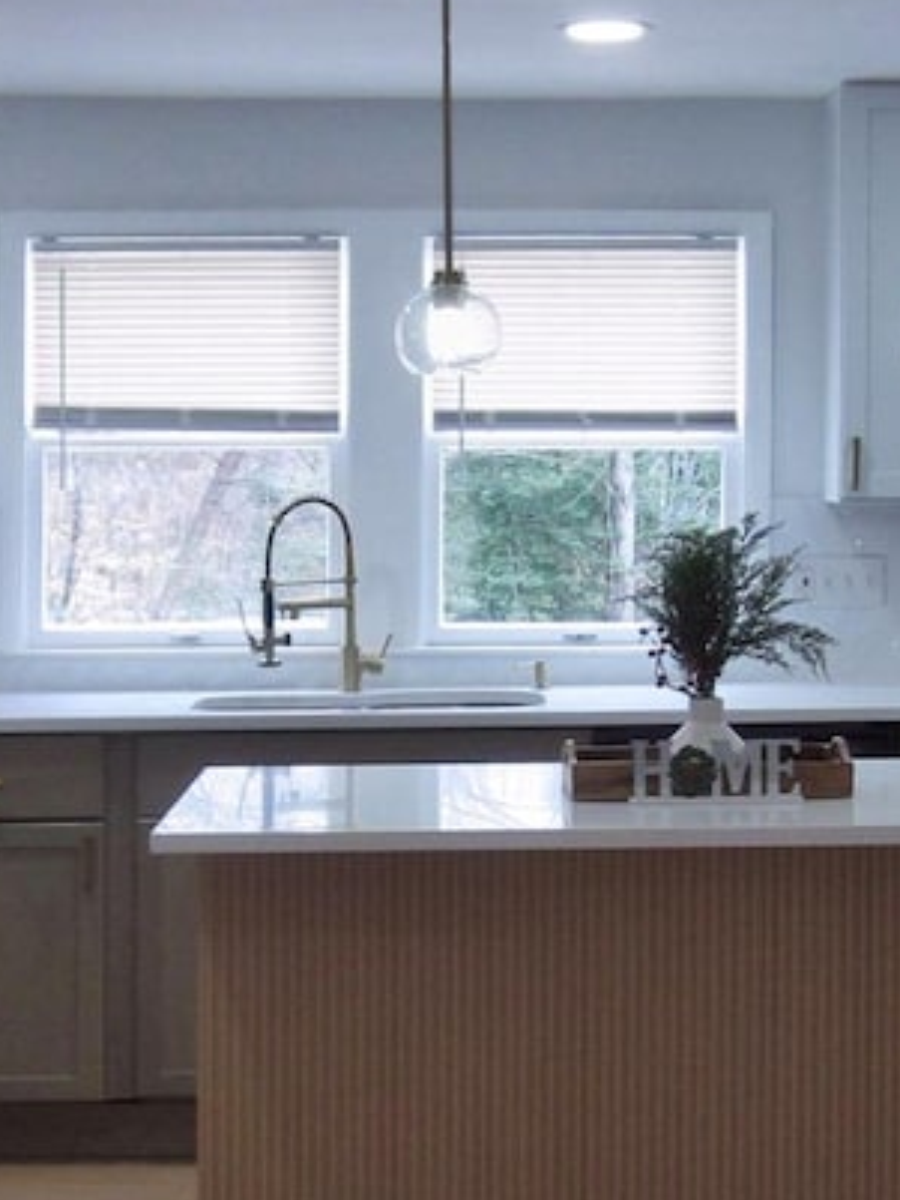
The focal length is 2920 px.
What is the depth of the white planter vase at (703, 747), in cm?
457.8
